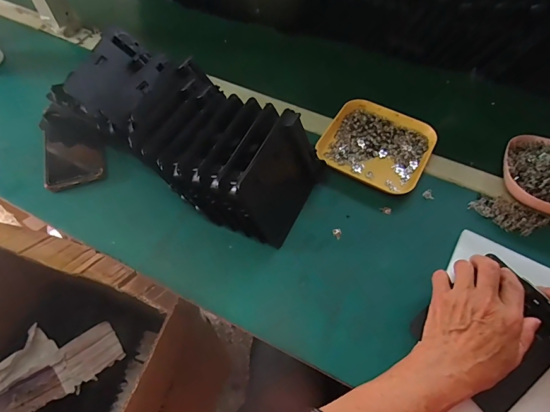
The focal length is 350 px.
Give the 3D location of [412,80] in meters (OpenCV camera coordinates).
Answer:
(0.240, -0.218, 0.620)

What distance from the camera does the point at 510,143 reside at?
50.5cm

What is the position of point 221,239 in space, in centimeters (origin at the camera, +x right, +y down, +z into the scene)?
(-6.7, 4.1, 44.2)

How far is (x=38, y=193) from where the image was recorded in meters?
0.470

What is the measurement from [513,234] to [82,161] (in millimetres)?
584

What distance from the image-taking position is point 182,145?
1.345 ft

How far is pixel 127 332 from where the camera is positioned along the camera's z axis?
2.815 feet

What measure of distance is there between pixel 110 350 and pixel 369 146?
0.754 m

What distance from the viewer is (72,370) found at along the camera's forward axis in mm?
803

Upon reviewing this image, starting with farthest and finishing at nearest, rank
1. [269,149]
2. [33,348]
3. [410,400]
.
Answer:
[33,348]
[269,149]
[410,400]

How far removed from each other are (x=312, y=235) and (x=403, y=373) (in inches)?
7.30

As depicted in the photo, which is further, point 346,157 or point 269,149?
point 346,157

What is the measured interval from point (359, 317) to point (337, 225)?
11.6 centimetres

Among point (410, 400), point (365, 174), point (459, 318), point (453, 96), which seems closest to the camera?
point (410, 400)

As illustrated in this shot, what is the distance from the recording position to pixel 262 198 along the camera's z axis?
40.5 centimetres

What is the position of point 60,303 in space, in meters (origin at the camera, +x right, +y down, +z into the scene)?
(-0.511, 0.232, 0.836)

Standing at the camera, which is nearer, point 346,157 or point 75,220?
point 75,220

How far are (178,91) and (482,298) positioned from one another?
1.363ft

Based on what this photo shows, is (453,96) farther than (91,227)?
Yes

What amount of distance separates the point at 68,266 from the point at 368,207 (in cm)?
47.8

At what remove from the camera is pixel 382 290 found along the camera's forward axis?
0.431 metres

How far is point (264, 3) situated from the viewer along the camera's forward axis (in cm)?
64.7

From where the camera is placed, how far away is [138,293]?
0.536 metres
